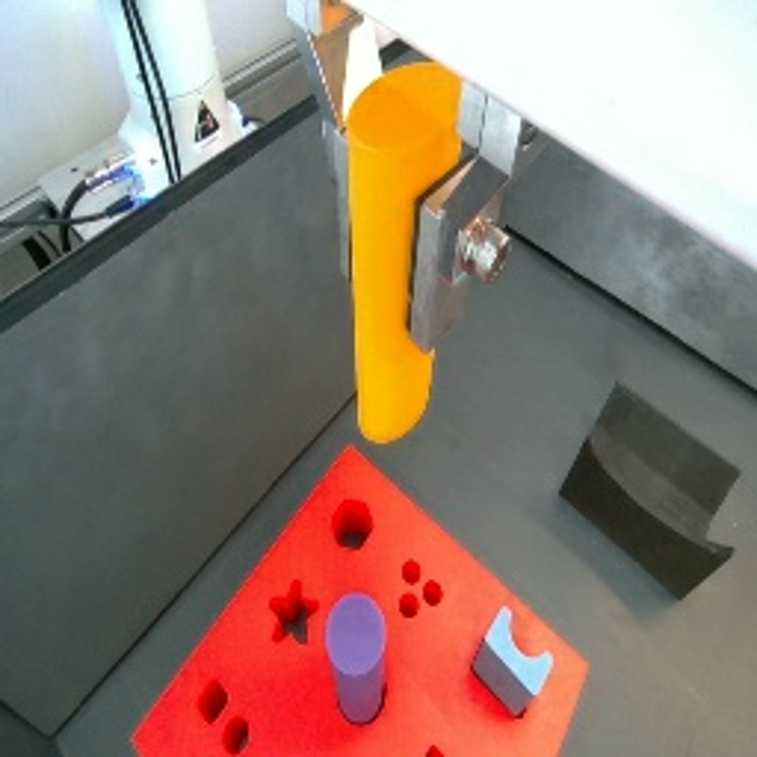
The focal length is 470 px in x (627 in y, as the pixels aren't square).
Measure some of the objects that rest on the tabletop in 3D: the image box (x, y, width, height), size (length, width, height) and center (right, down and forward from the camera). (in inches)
- black curved block: [562, 384, 177, 213], [4.7, 4.4, 2.6], [10.0, 2.7, 16.9] in

